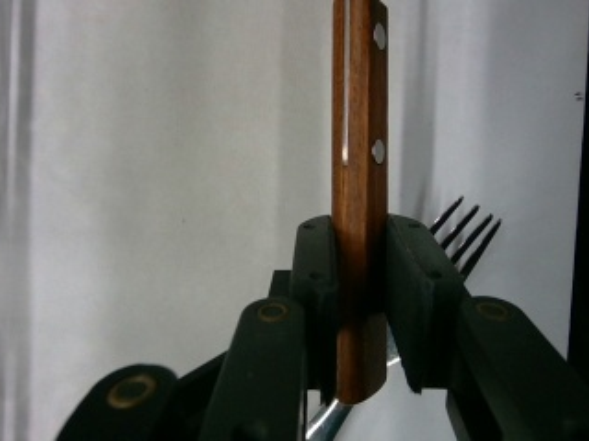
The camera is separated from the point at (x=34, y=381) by 17.9 centimetres.
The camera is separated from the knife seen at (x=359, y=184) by 8.3 centimetres.
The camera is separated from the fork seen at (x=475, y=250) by 13.4 centimetres.
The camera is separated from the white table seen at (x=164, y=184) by 16.5 centimetres.
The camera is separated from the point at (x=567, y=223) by 12.7 centimetres.
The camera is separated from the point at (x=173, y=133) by 16.4 centimetres.
